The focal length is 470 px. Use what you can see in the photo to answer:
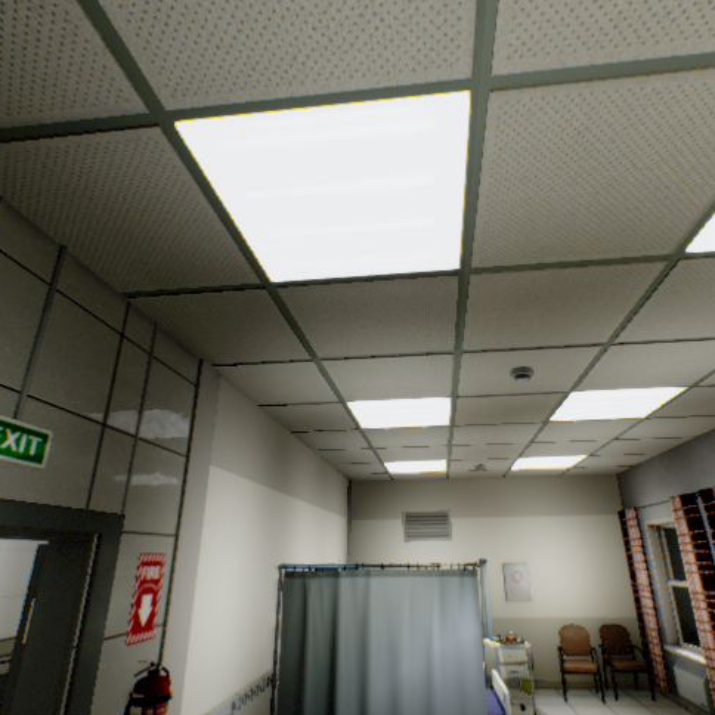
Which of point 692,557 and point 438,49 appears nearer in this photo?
point 438,49

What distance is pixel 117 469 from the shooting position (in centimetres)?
247

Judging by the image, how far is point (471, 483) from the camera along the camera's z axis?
27.8 feet

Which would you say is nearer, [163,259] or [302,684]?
[163,259]

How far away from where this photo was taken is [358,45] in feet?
4.40

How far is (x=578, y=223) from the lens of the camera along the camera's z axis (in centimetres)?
198

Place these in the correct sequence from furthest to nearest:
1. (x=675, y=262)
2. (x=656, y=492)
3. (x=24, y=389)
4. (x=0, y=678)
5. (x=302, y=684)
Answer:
1. (x=656, y=492)
2. (x=0, y=678)
3. (x=302, y=684)
4. (x=675, y=262)
5. (x=24, y=389)

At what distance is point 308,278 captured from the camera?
2.42 metres

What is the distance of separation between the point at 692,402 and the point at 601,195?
3.42 meters

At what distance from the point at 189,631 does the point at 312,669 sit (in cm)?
158

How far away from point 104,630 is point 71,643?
176 millimetres

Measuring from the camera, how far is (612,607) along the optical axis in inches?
289

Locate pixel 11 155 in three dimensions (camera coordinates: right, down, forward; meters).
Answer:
(-1.19, -0.69, 1.75)

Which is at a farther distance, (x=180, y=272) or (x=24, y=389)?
(x=180, y=272)

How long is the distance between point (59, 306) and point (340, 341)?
1.52 metres

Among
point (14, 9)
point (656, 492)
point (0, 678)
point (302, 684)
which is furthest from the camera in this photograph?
point (656, 492)

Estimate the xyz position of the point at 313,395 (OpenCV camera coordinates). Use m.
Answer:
(-0.37, 0.34, 4.13)

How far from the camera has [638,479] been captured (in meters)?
7.16

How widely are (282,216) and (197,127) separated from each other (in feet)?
1.55

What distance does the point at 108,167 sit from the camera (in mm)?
1786

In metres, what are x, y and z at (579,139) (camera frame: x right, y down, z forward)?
(0.76, -0.74, 1.59)

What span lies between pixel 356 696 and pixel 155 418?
302 cm

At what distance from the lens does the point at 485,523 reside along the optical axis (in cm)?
817
